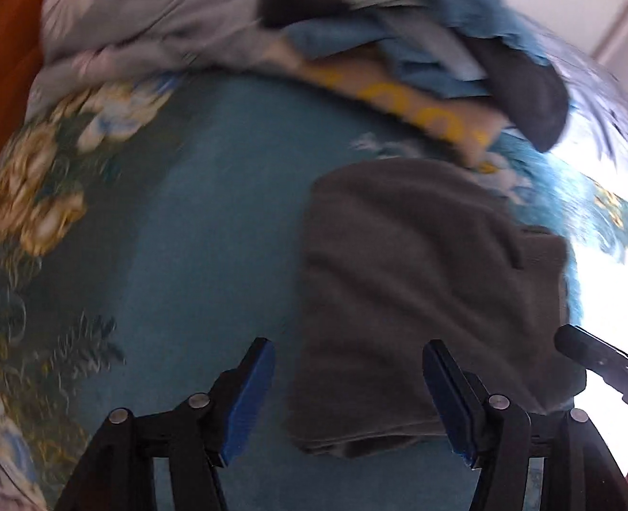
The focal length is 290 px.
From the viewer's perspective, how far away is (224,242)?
0.251m

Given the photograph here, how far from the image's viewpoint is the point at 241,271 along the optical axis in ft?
0.792

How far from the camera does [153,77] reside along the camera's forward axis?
0.343 metres

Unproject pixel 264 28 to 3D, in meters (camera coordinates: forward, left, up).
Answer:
(0.283, 0.071, 0.285)

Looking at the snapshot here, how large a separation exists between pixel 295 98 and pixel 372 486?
41.4 cm

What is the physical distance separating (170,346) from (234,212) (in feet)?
0.433

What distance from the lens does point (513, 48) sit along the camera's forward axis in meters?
0.213

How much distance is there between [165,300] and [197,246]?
5.6cm

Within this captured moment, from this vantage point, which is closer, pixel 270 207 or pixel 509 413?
pixel 509 413

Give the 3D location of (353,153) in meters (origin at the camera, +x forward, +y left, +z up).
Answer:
(0.298, -0.040, 0.110)

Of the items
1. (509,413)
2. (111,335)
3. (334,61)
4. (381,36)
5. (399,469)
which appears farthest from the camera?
(334,61)

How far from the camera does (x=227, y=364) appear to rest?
0.693ft

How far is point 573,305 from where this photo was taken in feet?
0.789

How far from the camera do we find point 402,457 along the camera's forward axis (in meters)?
0.185

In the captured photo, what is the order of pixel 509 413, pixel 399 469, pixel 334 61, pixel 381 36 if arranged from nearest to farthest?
pixel 509 413 < pixel 399 469 < pixel 381 36 < pixel 334 61

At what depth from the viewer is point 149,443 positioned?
0.061 meters

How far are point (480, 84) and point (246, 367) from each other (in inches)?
13.57

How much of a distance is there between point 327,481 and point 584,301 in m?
0.355

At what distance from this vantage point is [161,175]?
277mm

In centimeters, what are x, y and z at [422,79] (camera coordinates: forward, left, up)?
(25.4, -11.0, 19.0)

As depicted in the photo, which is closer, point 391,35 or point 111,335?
point 111,335

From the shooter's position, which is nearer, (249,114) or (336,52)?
(336,52)

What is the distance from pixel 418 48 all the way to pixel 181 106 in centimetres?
29.4
